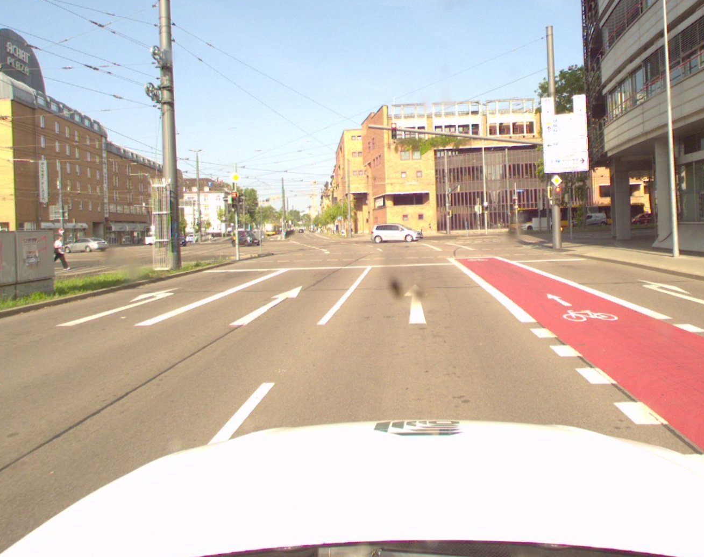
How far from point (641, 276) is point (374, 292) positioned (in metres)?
6.88

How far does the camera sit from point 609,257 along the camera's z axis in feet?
57.4

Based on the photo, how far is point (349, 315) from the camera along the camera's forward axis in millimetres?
8876

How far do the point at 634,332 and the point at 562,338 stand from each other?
1100 millimetres

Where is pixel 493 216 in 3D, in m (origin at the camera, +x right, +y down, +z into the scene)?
(21.61, -9.23, 75.58)

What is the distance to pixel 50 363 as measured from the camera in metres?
6.41

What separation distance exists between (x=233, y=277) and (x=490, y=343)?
36.1 ft

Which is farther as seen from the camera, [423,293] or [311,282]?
[311,282]

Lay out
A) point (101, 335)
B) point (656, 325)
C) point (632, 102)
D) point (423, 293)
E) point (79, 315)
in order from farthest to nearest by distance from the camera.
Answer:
point (632, 102) > point (423, 293) > point (79, 315) > point (101, 335) > point (656, 325)

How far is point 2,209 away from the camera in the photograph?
2780 inches

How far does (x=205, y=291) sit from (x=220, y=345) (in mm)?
6048

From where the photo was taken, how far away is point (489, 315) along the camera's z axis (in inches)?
327

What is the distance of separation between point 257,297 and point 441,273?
6164 mm

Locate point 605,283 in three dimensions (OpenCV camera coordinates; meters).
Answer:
(5.94, 0.12, 11.59)

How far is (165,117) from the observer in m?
18.0

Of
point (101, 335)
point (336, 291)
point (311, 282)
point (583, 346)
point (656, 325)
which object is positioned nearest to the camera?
point (583, 346)

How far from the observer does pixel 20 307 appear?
10584 millimetres

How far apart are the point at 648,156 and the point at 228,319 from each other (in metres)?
25.1

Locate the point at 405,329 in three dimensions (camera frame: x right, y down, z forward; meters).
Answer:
(0.81, 0.70, 7.48)

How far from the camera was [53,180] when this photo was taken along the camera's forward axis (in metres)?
80.9

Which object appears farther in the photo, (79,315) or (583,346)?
(79,315)

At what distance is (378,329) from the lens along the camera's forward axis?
7.66m

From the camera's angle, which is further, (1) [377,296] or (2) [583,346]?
(1) [377,296]
